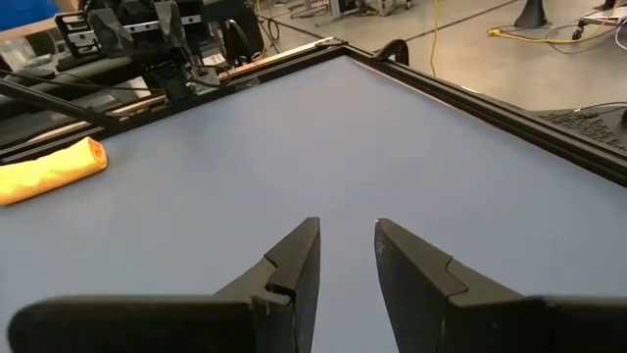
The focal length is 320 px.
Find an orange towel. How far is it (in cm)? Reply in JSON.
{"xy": [29, 177], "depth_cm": 44.7}
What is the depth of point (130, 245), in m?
0.340
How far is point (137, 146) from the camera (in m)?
0.547
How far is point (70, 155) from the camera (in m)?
0.465
